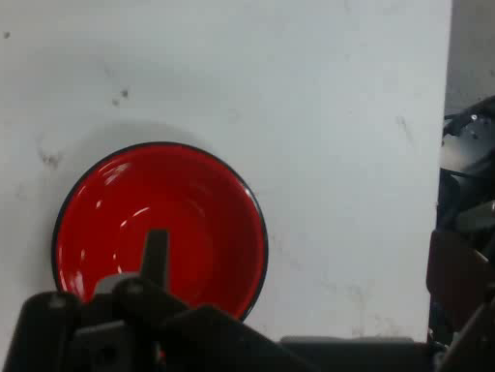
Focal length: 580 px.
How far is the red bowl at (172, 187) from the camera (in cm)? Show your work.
Actual span ~ 15.0 cm
Opposite edges: (59, 214), (266, 237)
Span in pixels = sqrt((266 - 59)**2 + (237 - 214)**2) = 208 px
Distance = focal length * actual span / span in pixels = 580 * 15.0 / 208 = 41.8 cm
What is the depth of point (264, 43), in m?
0.516
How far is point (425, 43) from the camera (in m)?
0.517
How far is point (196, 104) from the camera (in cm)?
50.1
